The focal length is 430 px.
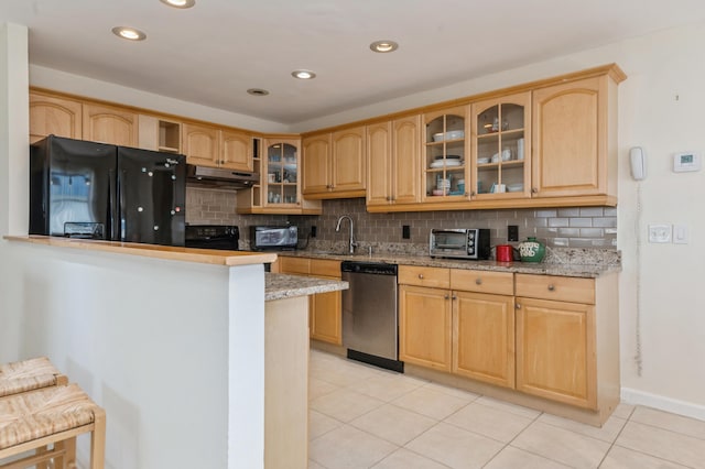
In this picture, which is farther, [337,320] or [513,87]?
[337,320]

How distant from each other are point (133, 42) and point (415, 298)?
8.70ft

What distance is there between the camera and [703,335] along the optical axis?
2.60 metres

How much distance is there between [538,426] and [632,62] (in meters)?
2.39

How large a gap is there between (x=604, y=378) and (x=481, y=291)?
852mm

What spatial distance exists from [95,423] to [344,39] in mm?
2507

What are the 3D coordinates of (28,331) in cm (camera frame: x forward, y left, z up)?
(246, 184, -55)

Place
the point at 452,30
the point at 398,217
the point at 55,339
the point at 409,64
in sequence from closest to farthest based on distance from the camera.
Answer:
the point at 55,339, the point at 452,30, the point at 409,64, the point at 398,217

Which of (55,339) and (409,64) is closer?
(55,339)

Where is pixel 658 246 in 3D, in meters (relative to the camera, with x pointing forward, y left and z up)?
(2.75, -1.94, -0.07)

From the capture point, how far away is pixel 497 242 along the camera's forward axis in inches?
136

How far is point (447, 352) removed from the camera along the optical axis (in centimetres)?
309

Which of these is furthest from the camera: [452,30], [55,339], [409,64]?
[409,64]

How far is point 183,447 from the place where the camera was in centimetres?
132

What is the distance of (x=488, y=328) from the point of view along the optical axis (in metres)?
2.89

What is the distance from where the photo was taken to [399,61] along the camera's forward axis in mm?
3211

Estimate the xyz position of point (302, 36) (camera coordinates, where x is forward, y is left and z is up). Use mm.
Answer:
(2812, 324, 1280)

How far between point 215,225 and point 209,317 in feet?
11.2

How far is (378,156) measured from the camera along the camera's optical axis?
12.7 feet

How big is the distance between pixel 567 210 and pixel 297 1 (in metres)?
2.25

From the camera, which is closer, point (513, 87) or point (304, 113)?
point (513, 87)

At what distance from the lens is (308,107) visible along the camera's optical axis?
14.5 ft

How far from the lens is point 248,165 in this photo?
14.5 feet
